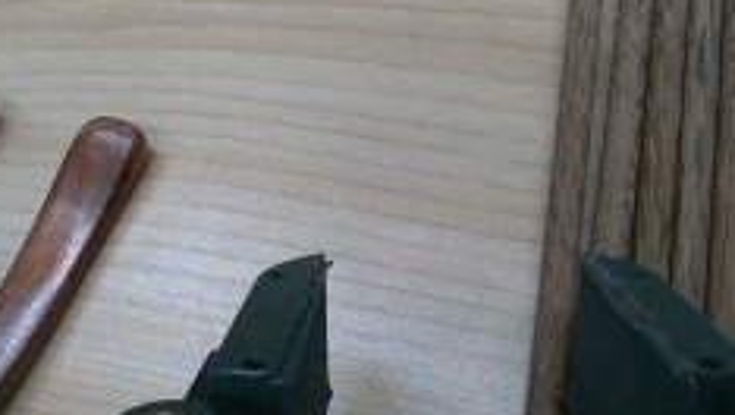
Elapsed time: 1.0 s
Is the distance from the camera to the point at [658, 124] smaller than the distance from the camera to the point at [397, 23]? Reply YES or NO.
YES

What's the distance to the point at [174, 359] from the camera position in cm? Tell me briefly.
Roughly 12.7 cm from the viewpoint.

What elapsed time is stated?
The stated elapsed time is 1.0 s.

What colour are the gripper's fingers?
The gripper's fingers are black.

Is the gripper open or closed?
The gripper is open.

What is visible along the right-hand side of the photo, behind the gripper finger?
It is a ridged wooden surface made up of parallel slats.

